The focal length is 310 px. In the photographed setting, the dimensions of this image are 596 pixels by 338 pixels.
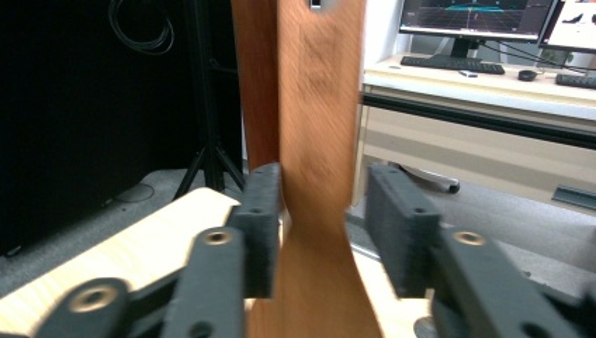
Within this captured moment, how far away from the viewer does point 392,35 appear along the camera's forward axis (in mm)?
1536

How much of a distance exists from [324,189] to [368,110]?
1409mm

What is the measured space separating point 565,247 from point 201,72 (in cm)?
188.4

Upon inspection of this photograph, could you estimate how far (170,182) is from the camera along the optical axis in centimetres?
186.3

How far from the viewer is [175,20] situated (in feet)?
4.611

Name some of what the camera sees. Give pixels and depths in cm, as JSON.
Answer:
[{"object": "spatula", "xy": [319, 90], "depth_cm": 9.3}, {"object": "tripod stand", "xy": [208, 141], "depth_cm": 161.5}]

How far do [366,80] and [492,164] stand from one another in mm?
619

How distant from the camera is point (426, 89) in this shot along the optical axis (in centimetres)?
119.4

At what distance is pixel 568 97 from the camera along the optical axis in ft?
3.364

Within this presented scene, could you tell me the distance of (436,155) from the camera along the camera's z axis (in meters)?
1.349

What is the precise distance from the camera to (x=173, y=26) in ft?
4.656

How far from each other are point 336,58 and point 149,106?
1616 millimetres

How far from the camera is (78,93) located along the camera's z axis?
124.0cm

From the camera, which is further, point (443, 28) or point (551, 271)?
point (443, 28)

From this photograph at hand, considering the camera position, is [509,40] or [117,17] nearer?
[117,17]

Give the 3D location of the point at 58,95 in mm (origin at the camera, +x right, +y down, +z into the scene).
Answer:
(-935, -288, 1186)

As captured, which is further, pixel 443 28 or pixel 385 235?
pixel 443 28

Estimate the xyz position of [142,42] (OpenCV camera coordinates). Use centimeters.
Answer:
(-68.6, -55.8, 134.7)
